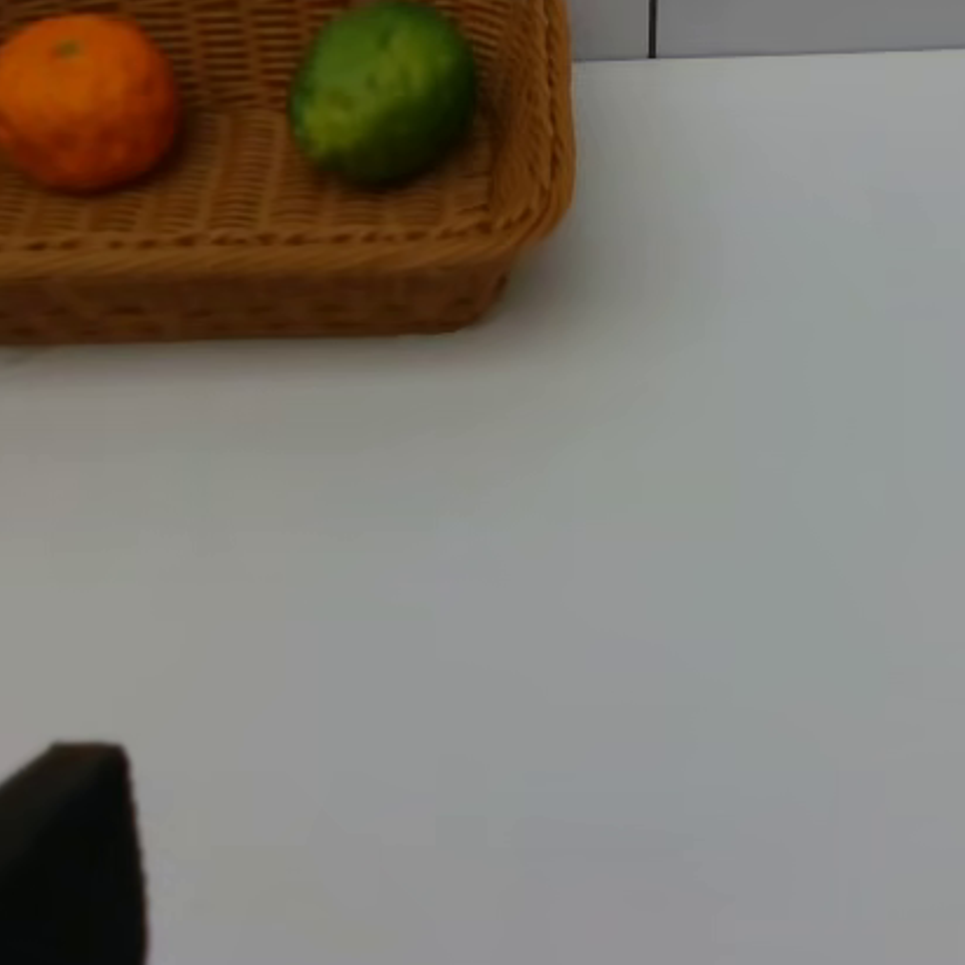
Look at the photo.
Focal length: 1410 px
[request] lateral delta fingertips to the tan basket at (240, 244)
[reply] Left: 12.1 cm
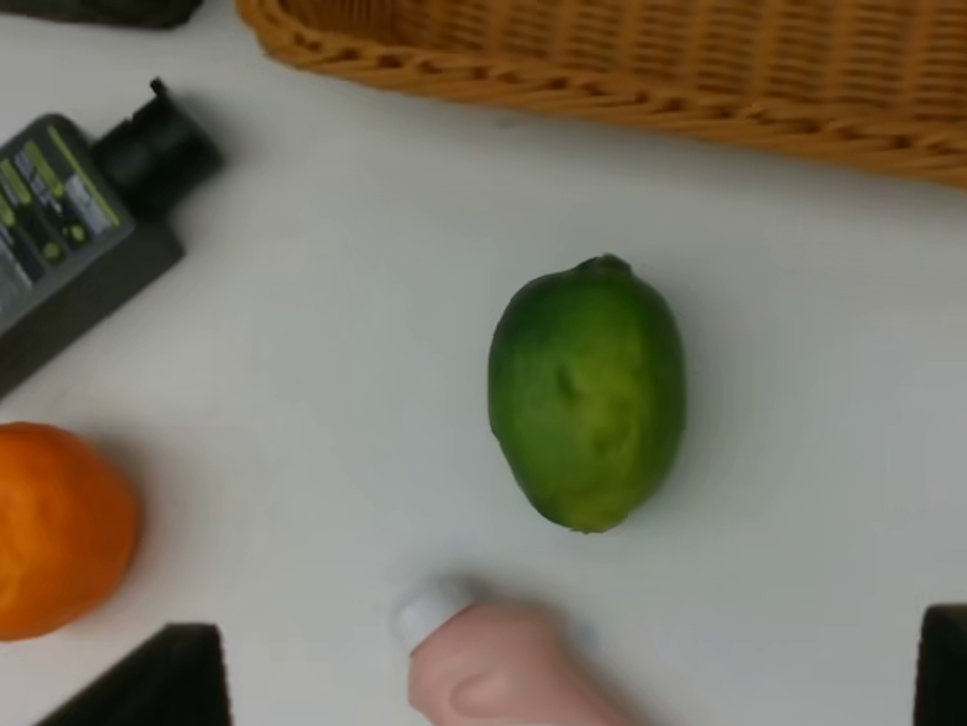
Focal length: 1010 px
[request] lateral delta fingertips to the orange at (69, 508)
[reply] Left: 15.4 cm
